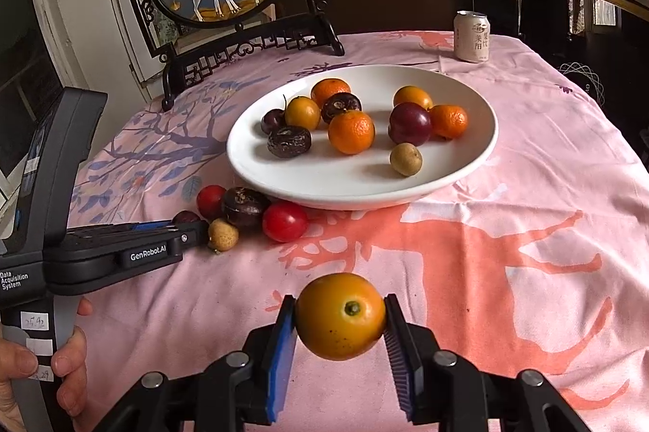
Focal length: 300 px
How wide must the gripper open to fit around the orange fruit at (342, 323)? About 3.4 cm.
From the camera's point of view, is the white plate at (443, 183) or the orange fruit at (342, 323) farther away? The white plate.
